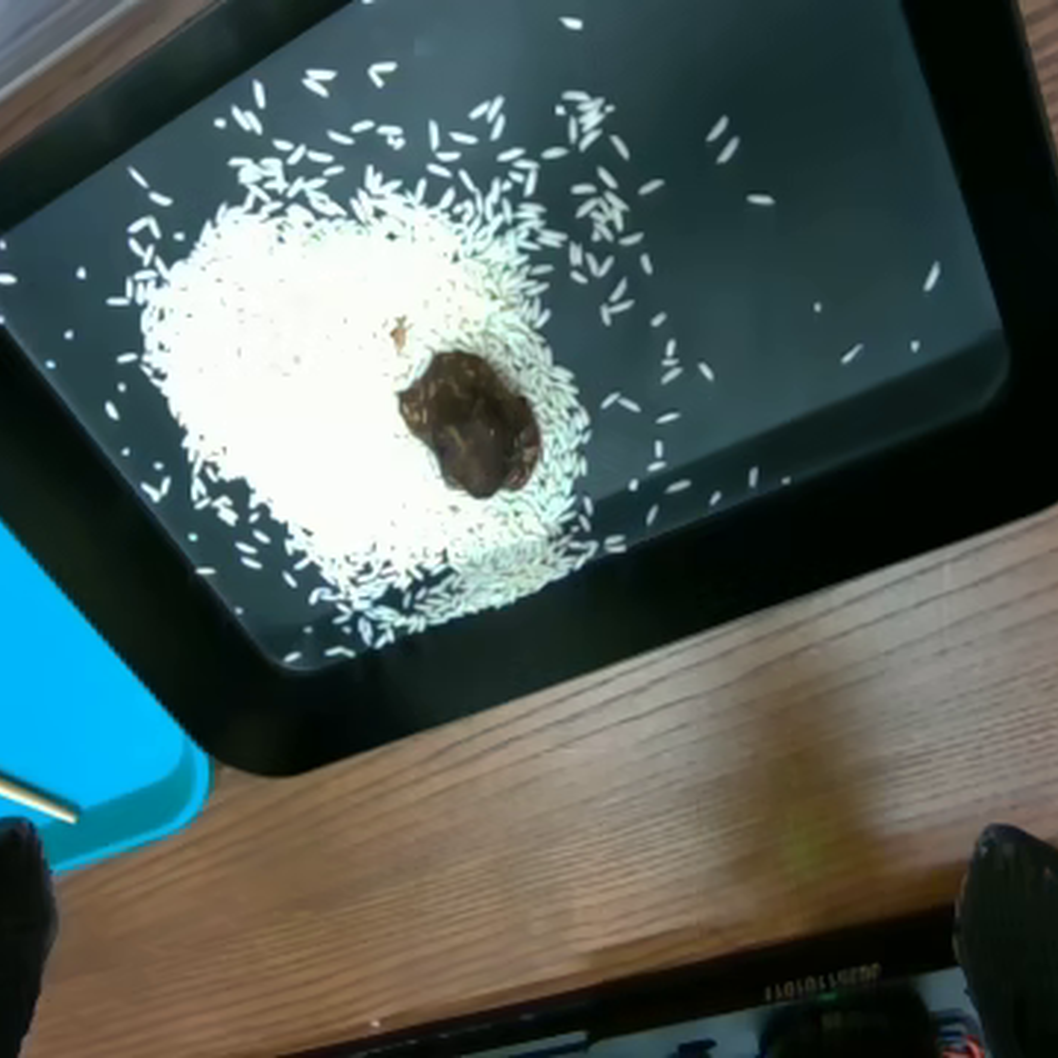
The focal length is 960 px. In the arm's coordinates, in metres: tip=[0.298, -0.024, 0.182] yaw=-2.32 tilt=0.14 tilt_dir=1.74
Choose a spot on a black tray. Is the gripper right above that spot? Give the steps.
Black tray: at (950, 442)
Spot straight below the gripper: (563, 301)
Gap right in the picture ≈ 0.106 m
Gap up in the picture ≈ -0.034 m
Picture right, in the arm's axes = (cos(yaw), sin(yaw)) = (cos(-2.32), sin(-2.32)) = (-0.681, -0.732)
Picture up, in the arm's axes = (-sin(yaw), cos(yaw)) = (0.732, -0.681)
Move = gap right · picture right + gap up · picture up = 0.106 · (-0.681, -0.732) + (-0.034) · (0.732, -0.681) = (-0.097, -0.054) m
Goal = tip + move = (0.298, -0.024) + (-0.097, -0.054) = (0.201, -0.078) m
Distance to move = √((-0.097)² + (-0.054)²) = 0.111 m
Lined up (within 0.02 m)? 0.111 ≥ 0.02, so no
